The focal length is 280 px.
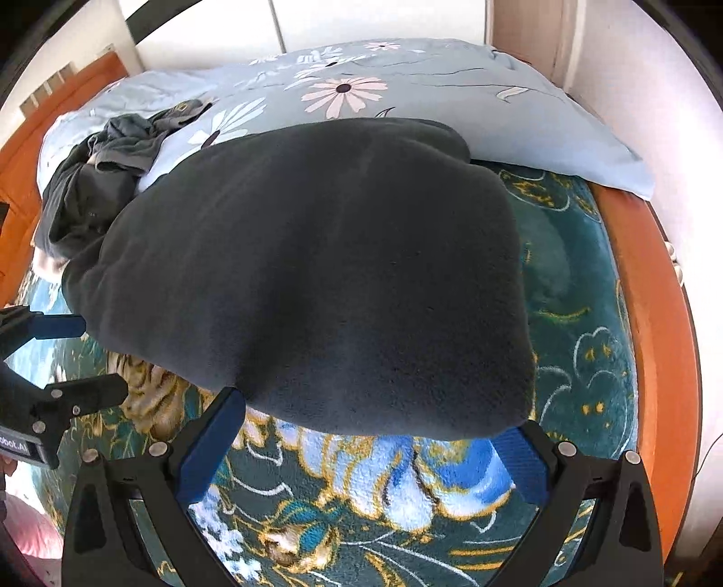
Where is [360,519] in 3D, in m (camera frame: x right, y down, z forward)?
(0.001, 0.140, 0.144)

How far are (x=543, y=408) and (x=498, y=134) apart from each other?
0.30m

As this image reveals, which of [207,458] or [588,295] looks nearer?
[207,458]

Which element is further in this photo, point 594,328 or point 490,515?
point 594,328

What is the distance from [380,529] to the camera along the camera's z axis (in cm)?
13.8

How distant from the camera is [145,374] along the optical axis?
0.22 m

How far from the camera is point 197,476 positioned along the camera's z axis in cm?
6.2

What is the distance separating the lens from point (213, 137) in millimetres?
360

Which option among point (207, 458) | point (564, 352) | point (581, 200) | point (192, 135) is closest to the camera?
point (207, 458)

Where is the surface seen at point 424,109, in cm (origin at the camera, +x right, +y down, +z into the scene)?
(8.3, -24.9, 27.4)

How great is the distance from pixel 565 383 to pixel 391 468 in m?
0.14

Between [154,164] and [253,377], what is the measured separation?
21.56 inches

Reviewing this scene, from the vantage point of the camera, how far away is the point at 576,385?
0.507 ft

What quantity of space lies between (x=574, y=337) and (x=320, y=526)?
0.780ft

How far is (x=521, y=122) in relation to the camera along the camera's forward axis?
23.7 centimetres

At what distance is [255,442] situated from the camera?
177mm

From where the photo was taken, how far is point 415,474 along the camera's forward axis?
0.15 meters

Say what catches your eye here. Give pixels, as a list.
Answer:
- bed (583, 357)
